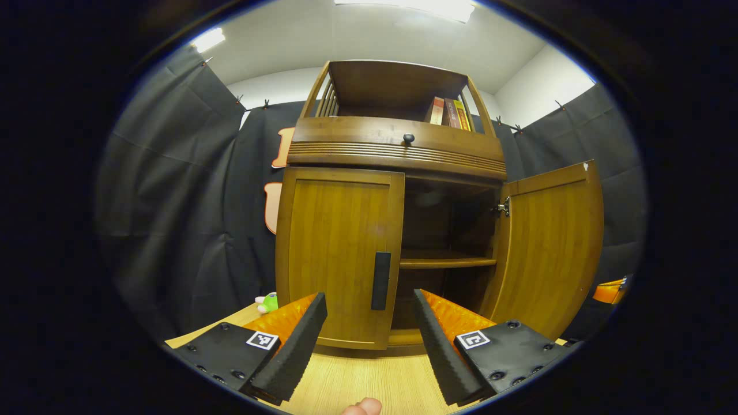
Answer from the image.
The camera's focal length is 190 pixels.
**Question:** How much larger is the depth of point x=346, y=102 than that of point x=459, y=270? Reply in plain English.
**Answer:** It's 21.5 cm farther away.

**Question:** How much larger is the depth of the shoe cabinet near x=398, y=168 than that of point x=295, y=323? Reply in plain English.
**Answer:** It's 30.9 cm farther away.

**Question:** How much larger is the depth of point x=225, y=144 than that of point x=290, y=166? Reply in plain English.
**Answer:** It's 40.0 cm farther away.

